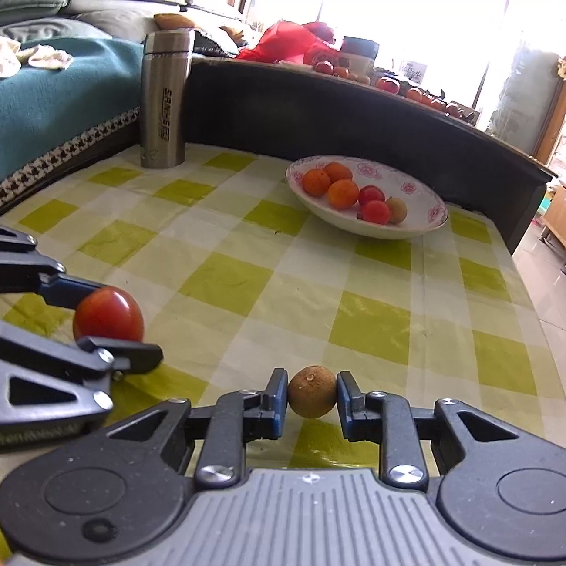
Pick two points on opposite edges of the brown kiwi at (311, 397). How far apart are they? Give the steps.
Real span ≈ 2.3 cm
Opposite edges: (311, 365), (311, 418)
Span in the image = 418 - 365 = 53 px
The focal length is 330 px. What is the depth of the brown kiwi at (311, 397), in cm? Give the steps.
Depth = focal length * real span / span in the image = 330 * 2.3 / 53 = 14.3 cm
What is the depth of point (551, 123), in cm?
187.1
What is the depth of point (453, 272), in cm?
30.2
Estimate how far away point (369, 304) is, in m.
0.247
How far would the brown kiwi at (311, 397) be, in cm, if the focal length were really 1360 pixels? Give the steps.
Depth = focal length * real span / span in the image = 1360 * 2.3 / 53 = 59.0 cm
